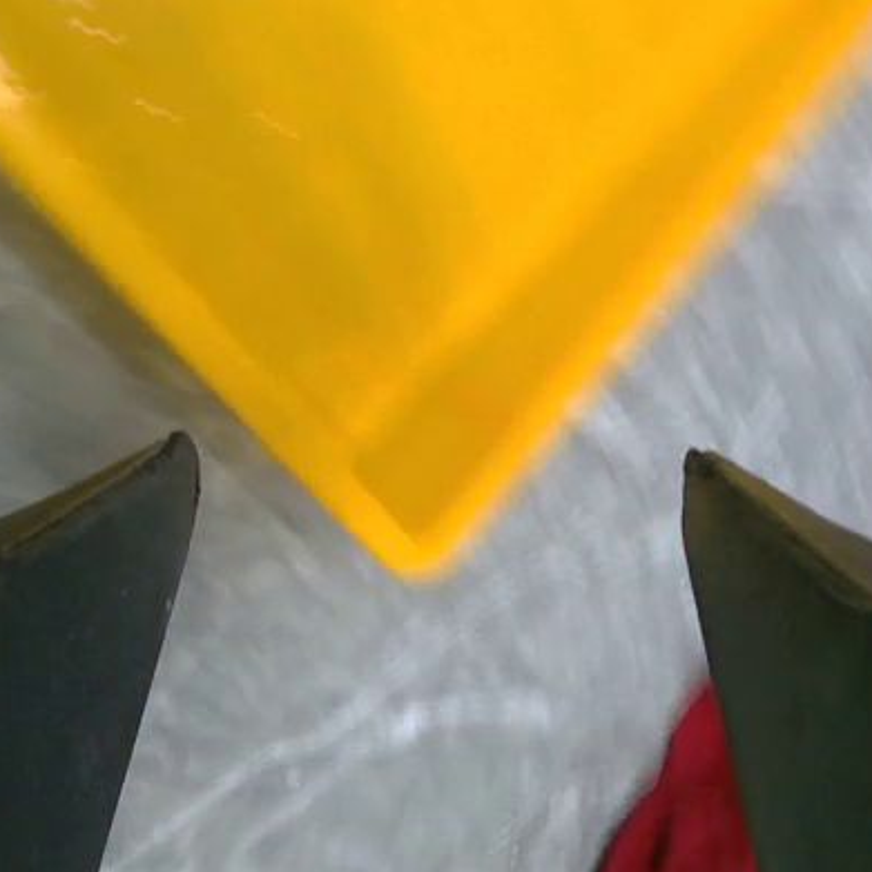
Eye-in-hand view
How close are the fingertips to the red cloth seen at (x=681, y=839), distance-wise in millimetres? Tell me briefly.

Looks like 434 mm.

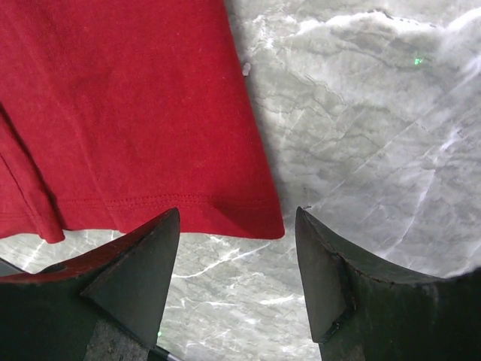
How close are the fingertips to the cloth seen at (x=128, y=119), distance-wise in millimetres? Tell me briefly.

Looks like 77 mm.

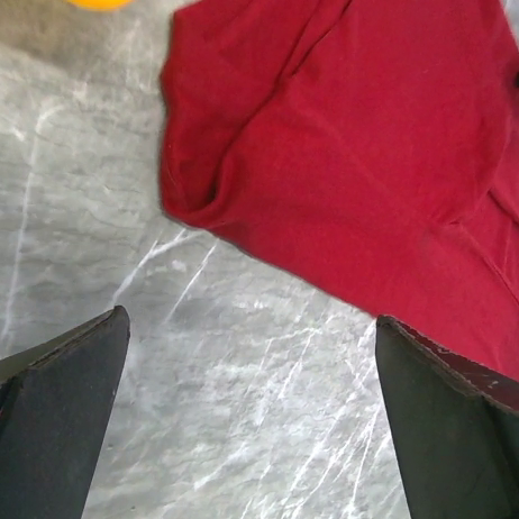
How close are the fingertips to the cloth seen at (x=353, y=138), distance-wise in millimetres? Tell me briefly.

Looks like 161 mm.

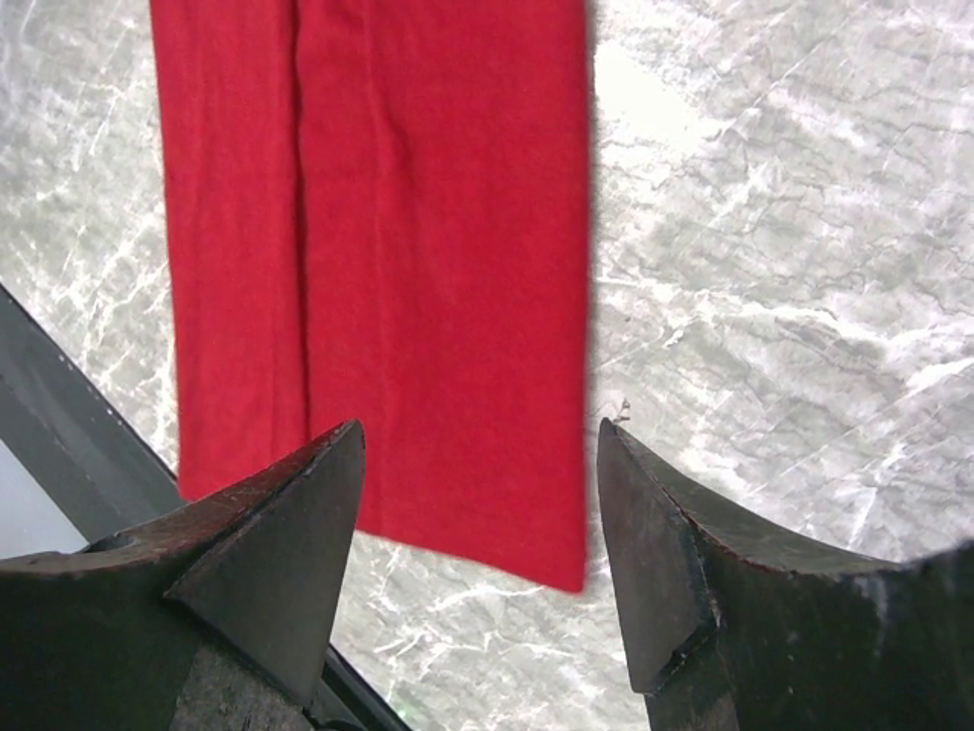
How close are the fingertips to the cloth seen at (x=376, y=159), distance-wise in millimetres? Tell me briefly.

Looks like 198 mm.

